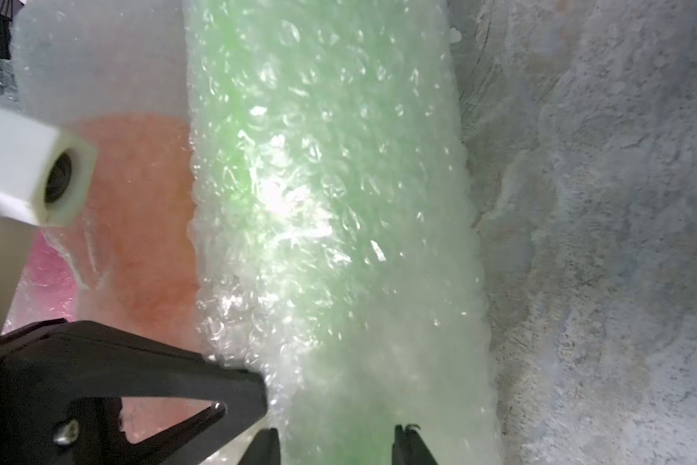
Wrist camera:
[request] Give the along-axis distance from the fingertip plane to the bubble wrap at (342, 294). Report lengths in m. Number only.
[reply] 0.025
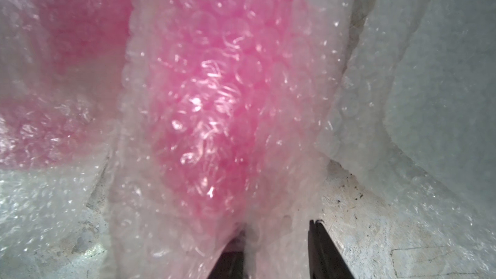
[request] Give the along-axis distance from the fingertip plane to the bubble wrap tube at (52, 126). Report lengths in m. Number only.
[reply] 0.053
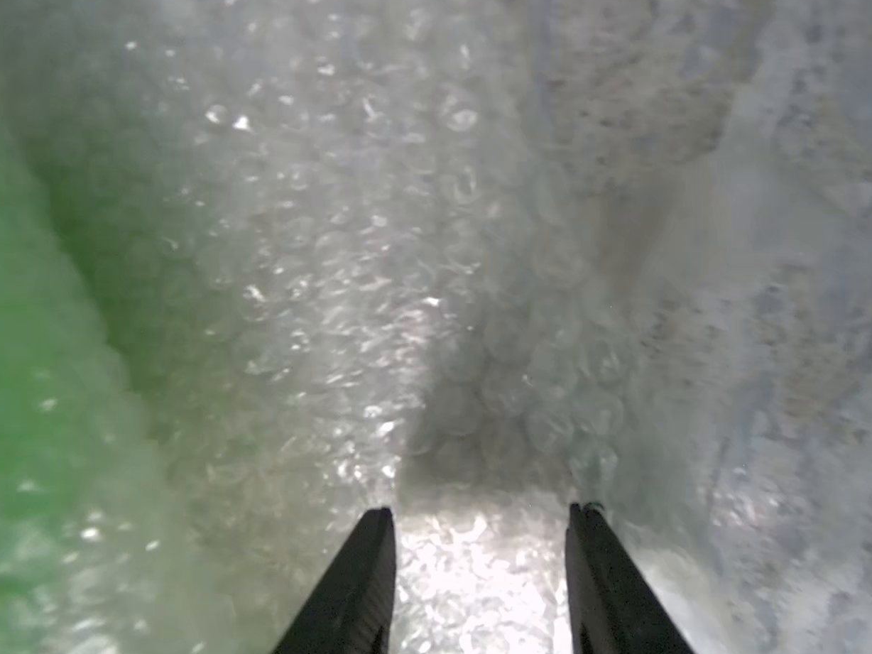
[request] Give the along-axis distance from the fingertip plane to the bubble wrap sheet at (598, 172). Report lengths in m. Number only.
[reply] 0.023
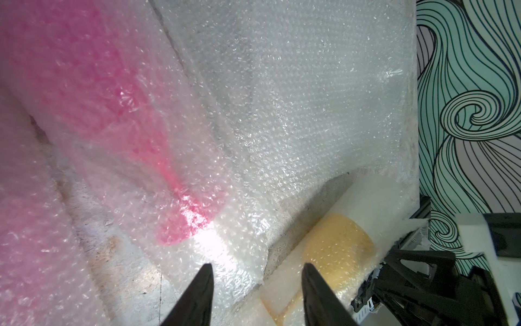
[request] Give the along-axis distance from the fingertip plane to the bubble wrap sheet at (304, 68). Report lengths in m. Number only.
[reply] 0.231
